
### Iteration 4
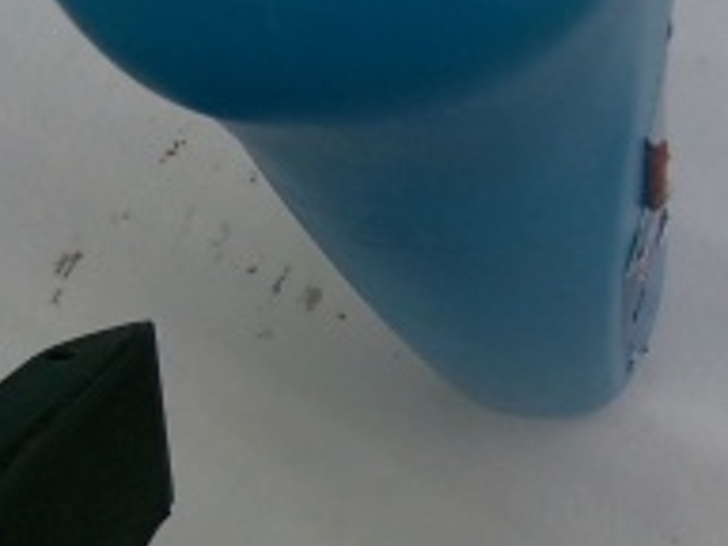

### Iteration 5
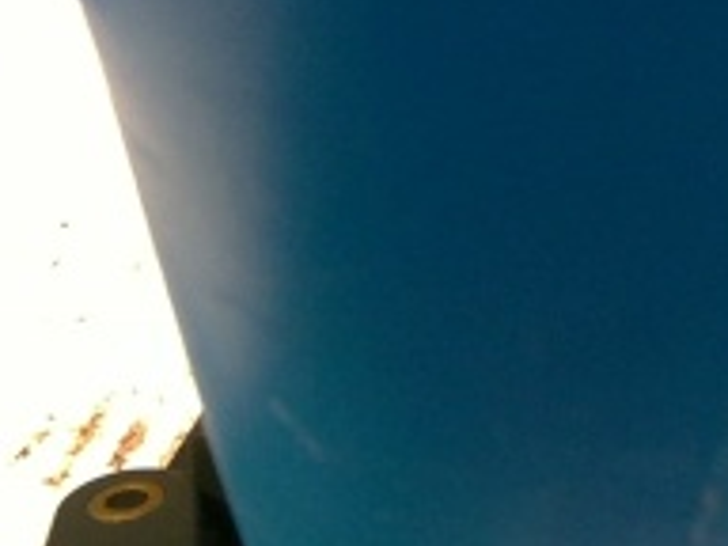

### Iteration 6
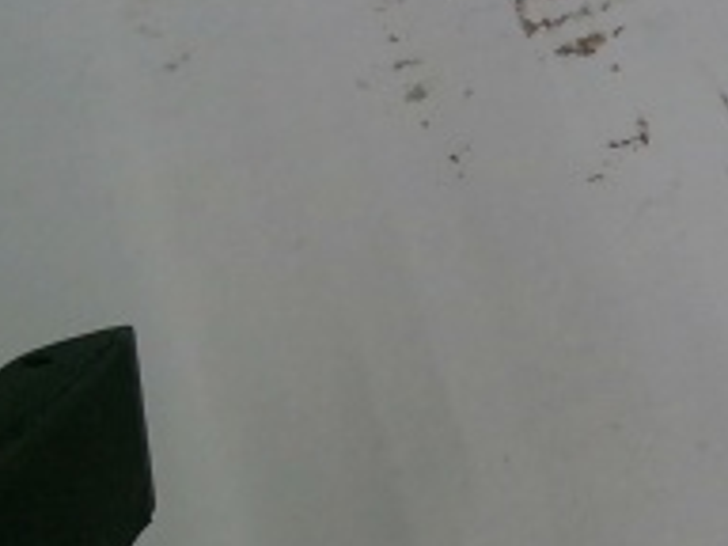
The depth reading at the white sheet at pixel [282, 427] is 209 mm.
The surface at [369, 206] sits 229 mm from the camera.
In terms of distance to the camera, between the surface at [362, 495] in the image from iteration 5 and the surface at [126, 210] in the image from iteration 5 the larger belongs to the surface at [126, 210] in the image from iteration 5.
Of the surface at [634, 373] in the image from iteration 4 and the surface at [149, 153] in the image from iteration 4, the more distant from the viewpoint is the surface at [149, 153] in the image from iteration 4.
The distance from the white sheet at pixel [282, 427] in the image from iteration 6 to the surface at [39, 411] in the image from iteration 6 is 135 mm.
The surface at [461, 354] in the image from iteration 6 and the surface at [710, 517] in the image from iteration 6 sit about 78 mm from each other.
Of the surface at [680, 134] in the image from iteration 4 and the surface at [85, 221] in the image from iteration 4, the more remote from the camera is the surface at [85, 221] in the image from iteration 4.
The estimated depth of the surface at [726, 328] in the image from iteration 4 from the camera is 186 mm.
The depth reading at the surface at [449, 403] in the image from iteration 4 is 201 mm.
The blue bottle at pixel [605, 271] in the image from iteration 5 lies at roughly 40 mm from the camera.
